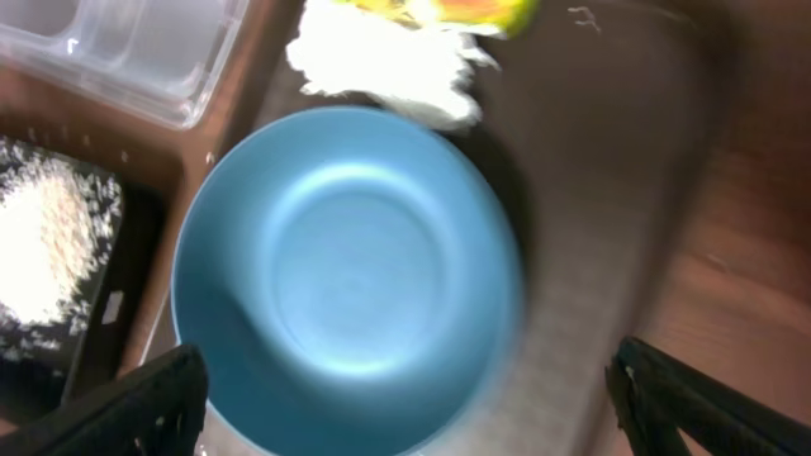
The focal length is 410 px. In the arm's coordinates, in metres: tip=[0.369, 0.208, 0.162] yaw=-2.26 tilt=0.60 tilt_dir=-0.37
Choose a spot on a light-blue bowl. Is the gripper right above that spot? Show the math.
Light-blue bowl: at (347, 274)
Where the gripper would land: (459, 319)
Offset right in the picture: about -0.073 m
Offset up in the picture: about 0.028 m
Picture right, in the arm's axes = (cos(yaw), sin(yaw)) = (cos(-2.26), sin(-2.26)) = (-0.636, -0.772)
Picture up, in the arm's axes = (-sin(yaw), cos(yaw)) = (0.772, -0.636)
Move = offset right * picture right + offset up * picture up = -0.073 * (-0.636, -0.772) + 0.028 * (0.772, -0.636) = (0.068, 0.039) m
New position = tip + move = (0.369, 0.208) + (0.068, 0.039) = (0.437, 0.247) m
Length of the move = sqrt(0.068^2 + 0.039^2) = 0.078 m
Lined up (within 0.02 m)? 0.078 >= 0.02, so no
